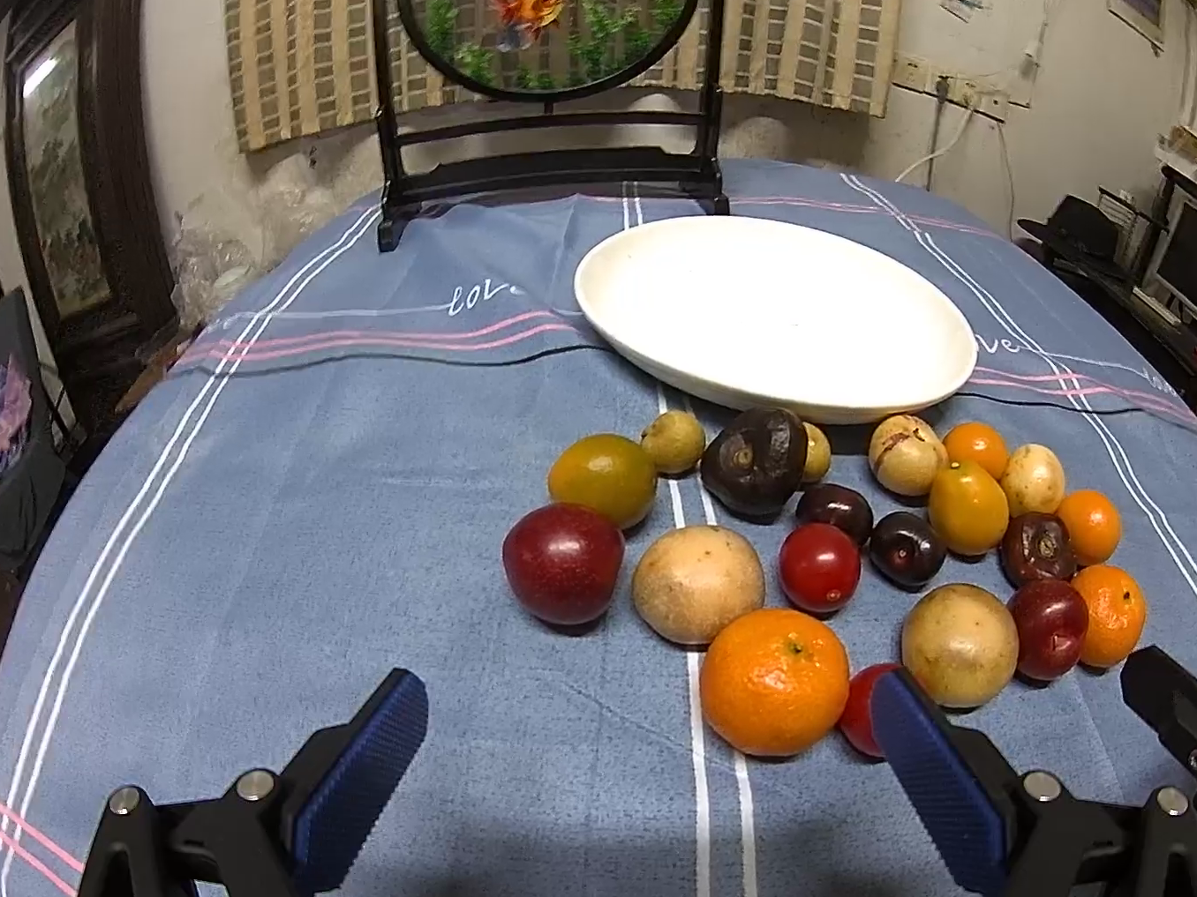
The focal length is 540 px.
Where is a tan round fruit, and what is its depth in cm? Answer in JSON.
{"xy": [698, 579], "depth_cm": 17.4}
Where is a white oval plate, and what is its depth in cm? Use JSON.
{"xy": [742, 312], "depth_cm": 33.6}
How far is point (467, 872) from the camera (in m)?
0.127
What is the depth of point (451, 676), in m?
0.172
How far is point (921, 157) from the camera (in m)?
0.976
